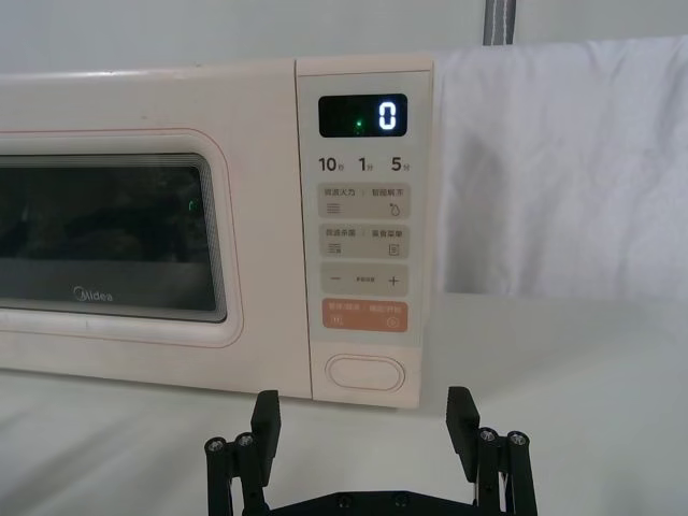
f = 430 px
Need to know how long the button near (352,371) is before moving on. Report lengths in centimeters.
5.8cm.

